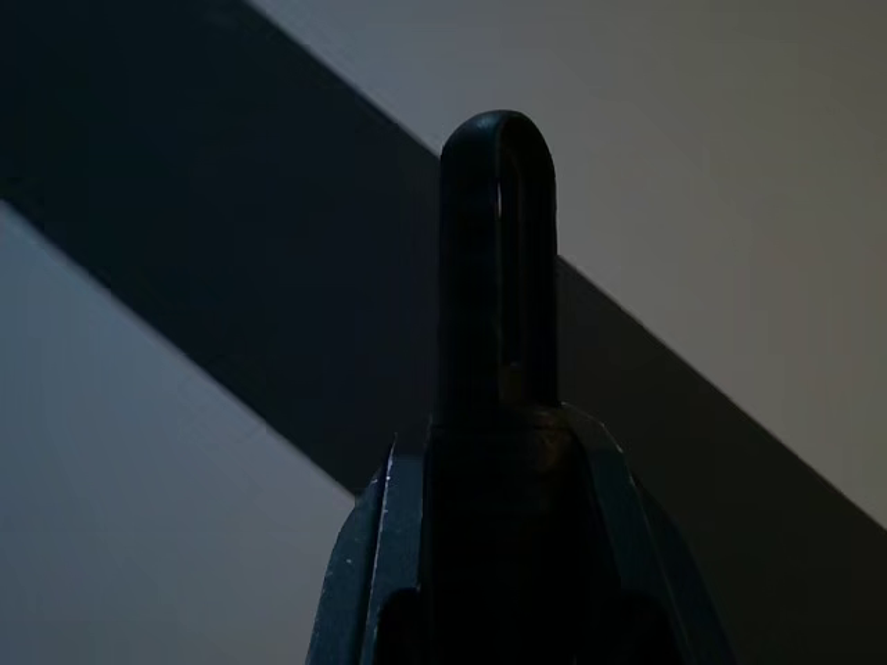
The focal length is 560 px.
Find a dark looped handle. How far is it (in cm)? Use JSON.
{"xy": [496, 333], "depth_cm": 8.2}
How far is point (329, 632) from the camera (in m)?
0.061
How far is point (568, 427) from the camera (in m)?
0.084
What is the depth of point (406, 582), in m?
0.063
